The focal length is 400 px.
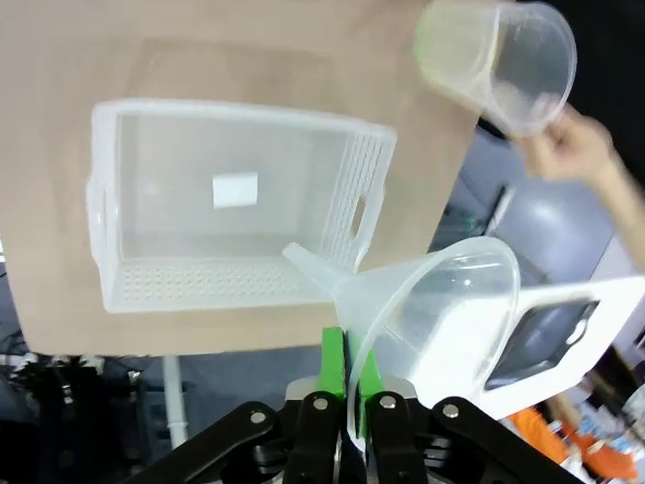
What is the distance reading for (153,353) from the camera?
0.52 meters

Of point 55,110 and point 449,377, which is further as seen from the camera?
point 55,110

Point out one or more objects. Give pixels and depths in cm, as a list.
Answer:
- funnel (442, 314): 17.2 cm

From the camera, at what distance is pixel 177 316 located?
0.50 meters

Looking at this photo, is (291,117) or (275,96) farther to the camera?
(275,96)

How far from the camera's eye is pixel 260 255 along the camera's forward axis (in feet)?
1.64

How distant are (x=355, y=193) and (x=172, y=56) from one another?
10.84 inches

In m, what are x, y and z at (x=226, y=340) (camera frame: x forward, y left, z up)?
(0.554, 0.140, -0.142)

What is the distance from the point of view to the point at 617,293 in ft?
3.57

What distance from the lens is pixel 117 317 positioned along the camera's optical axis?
0.47 m

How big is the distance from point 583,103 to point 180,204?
486 mm

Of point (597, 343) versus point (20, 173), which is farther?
point (597, 343)

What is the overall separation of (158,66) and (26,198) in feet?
0.67

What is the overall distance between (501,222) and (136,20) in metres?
1.99

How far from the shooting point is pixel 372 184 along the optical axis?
0.42 m

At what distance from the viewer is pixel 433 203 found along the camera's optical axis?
0.56 m

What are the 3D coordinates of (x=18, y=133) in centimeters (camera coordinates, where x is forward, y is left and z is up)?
(31.0, 31.3, 11.2)

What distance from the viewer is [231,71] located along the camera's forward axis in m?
0.37
